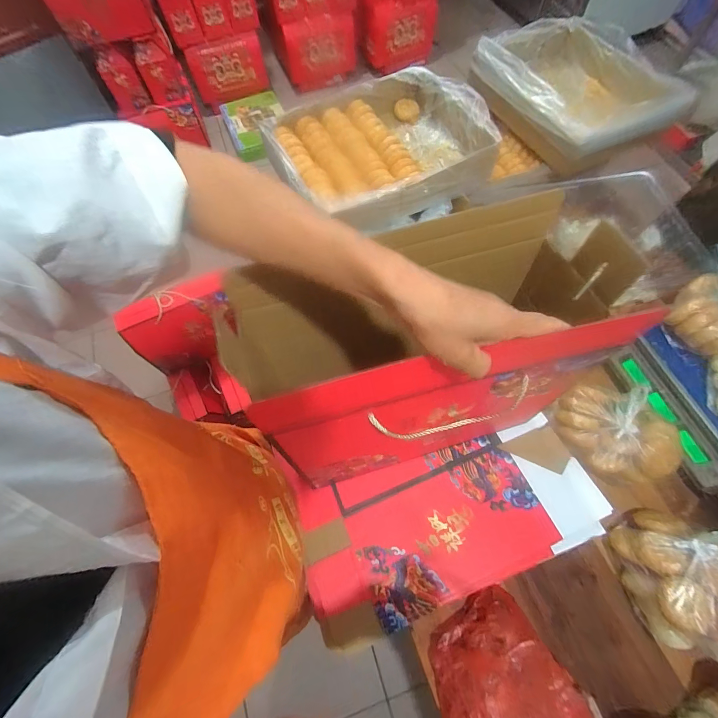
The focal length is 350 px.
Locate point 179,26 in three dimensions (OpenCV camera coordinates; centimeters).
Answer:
(-98.5, -182.5, 194.4)

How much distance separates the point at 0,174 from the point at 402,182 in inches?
26.52

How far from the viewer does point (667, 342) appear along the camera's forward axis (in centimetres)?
66.8

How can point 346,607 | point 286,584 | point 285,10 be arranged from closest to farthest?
point 286,584
point 346,607
point 285,10

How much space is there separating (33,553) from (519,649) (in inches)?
23.10

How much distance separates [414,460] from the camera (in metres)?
0.536

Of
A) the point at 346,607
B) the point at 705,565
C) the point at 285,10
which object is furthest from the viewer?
the point at 285,10

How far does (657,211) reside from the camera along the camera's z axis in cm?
82.3

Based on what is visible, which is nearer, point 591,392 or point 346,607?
point 346,607

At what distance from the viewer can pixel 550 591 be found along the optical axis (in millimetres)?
568

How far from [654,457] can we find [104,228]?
0.773 metres

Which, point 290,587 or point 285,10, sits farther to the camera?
point 285,10

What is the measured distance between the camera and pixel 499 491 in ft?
1.673

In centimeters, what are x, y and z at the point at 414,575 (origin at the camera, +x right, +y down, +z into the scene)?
(7.4, 28.5, 46.7)

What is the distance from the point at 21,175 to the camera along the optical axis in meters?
0.180

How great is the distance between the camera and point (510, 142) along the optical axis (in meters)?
0.993

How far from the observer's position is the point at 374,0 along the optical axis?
204.7 centimetres

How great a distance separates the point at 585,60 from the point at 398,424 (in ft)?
4.519

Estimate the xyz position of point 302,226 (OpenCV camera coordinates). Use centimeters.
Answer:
(-3.8, -9.0, 24.0)

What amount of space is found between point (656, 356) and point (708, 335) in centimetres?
7.8

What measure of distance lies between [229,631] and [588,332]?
1.178 feet

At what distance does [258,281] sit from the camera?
0.343m
